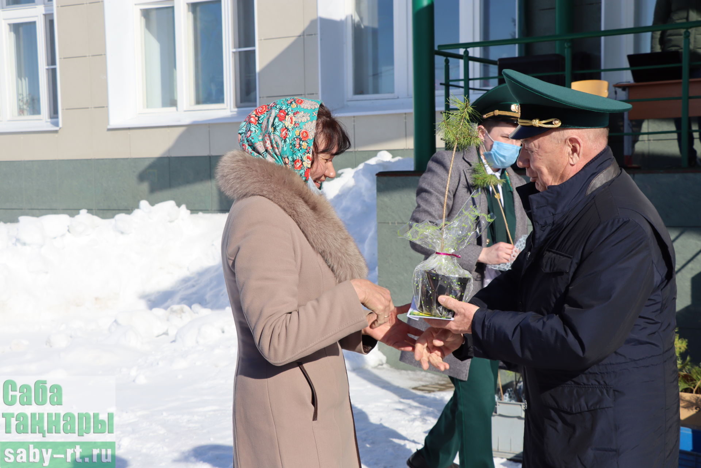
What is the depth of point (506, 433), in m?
3.977
